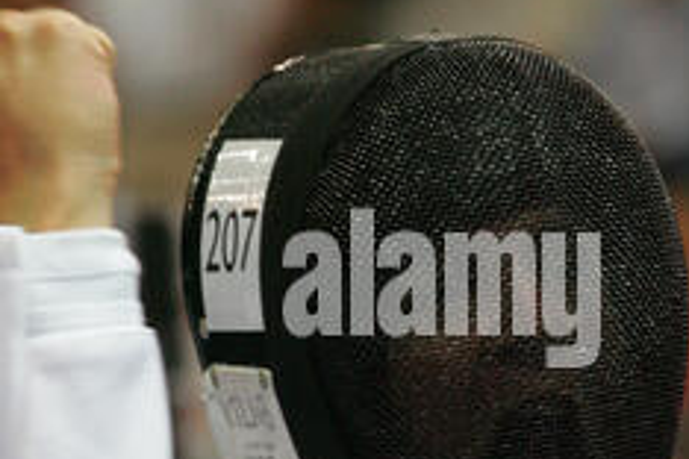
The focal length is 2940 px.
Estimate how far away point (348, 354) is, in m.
1.500
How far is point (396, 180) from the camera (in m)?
1.521
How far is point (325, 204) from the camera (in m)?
1.504
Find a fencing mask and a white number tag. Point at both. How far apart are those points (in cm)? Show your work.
Fencing mask: at (449, 316), depth ~ 152.4 cm
White number tag: at (237, 236), depth ~ 152.4 cm
Gap in the image plane ~ 11.7 cm
Depth gap = 152.4 - 152.4 = 0.0 cm
Straight-line distance = sqrt(gap in the image plane**2 + depth gap**2) = sqrt(11.7**2 + 0.0**2) = 11.7 cm
